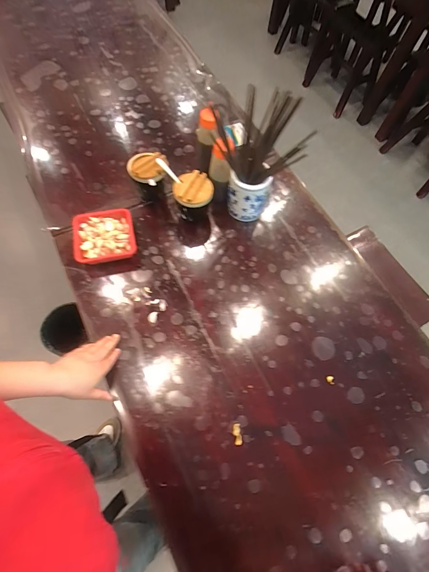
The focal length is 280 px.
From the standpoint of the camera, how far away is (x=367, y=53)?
1818 mm

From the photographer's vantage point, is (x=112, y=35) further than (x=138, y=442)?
Yes

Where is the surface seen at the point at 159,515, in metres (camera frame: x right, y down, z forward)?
(-0.092, 0.392, 0.472)

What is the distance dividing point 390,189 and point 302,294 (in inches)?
60.53

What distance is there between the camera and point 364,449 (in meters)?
0.524

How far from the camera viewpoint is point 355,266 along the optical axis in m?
0.694

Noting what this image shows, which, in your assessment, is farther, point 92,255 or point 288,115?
point 92,255

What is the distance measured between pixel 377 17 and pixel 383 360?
2454 millimetres

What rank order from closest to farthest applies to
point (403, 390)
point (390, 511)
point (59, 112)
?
1. point (390, 511)
2. point (403, 390)
3. point (59, 112)

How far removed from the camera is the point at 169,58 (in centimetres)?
101.1

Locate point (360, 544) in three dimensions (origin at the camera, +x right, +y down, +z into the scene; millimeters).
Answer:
(251, 442, 462)

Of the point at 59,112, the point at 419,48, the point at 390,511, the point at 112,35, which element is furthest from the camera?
the point at 419,48

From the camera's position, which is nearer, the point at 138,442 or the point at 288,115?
the point at 138,442

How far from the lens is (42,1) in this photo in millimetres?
1071

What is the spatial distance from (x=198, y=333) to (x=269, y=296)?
7.34 inches

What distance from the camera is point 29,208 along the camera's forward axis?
1.722m

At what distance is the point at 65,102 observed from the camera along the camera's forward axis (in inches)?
34.87

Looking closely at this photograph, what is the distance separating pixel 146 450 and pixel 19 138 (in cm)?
113.9

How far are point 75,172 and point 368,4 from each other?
7.805 feet

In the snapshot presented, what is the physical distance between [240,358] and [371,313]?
1.062ft

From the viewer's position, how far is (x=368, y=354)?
0.597 meters

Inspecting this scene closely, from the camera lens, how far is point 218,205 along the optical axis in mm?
740

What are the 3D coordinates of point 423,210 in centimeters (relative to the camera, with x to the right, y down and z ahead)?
(126.8, -45.7, 166.3)
